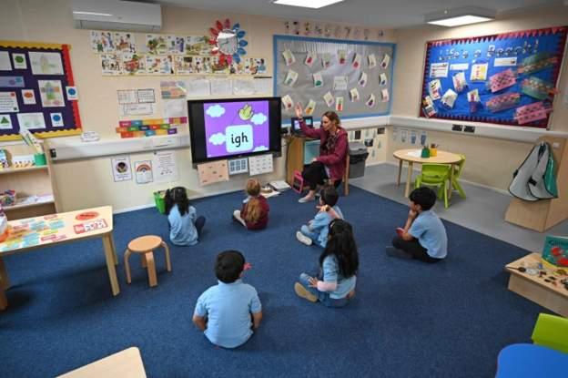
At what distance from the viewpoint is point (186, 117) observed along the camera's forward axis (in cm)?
419

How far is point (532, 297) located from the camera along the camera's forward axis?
98.1 inches

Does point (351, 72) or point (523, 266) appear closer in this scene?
point (523, 266)

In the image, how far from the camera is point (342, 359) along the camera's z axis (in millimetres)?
1974

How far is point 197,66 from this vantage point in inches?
160

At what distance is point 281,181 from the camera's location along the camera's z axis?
200 inches

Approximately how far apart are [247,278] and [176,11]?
3045mm

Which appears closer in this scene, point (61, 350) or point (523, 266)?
point (61, 350)

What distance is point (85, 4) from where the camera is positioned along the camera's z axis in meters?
3.17

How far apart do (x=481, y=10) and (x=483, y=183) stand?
2.31 meters

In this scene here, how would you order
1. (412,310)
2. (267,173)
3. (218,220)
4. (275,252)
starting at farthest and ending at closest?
(267,173) > (218,220) > (275,252) > (412,310)

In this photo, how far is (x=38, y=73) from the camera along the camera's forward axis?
3.29 metres

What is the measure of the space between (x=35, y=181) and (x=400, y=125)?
5278 millimetres

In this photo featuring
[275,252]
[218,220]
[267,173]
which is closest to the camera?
[275,252]

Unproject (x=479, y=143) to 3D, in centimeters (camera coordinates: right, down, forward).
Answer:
(281, -65, 488)

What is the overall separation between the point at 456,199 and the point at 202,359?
3843 mm

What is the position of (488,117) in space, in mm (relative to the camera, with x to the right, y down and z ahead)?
(2848, -990, 4730)

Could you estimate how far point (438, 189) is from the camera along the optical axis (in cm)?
473

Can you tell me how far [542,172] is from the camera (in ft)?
11.3

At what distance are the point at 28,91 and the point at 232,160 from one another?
2246 mm

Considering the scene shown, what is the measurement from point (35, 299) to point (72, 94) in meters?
2.07

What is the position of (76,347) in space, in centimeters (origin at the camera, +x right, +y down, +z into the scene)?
(-125, 96, 205)

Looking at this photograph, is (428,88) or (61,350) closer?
(61,350)
